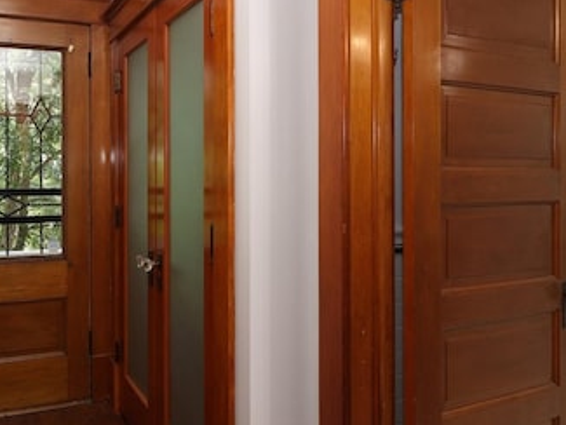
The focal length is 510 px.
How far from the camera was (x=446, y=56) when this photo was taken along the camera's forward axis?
1.65 meters

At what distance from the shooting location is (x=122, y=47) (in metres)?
2.69

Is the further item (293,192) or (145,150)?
(145,150)

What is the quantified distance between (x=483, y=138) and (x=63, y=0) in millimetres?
2360

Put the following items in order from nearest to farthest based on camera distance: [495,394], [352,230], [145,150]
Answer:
[352,230] < [495,394] < [145,150]

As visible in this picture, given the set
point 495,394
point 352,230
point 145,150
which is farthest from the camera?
point 145,150

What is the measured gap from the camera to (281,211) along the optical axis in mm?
1617

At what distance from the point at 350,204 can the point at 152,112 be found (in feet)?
3.89

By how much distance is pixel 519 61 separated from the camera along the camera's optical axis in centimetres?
183

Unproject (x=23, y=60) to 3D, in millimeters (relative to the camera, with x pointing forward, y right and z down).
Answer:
(2717, -1503, -889)

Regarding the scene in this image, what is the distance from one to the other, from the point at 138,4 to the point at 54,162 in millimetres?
1074

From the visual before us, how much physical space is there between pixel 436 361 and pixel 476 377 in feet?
0.71

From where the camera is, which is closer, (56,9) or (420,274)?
(420,274)

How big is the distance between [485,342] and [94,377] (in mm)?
2173

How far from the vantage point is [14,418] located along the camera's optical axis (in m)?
2.64

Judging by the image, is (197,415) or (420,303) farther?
(197,415)

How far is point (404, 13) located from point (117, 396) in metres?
2.46

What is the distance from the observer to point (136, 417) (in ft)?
8.40

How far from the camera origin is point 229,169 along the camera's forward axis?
1.61 m

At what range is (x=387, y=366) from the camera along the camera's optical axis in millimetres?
1593

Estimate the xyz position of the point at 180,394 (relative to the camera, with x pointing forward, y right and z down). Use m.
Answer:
(2.10, -0.43, 0.75)

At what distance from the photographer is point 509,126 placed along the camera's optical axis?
5.96ft

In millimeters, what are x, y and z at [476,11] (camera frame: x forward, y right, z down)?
(1727, 577, -626)
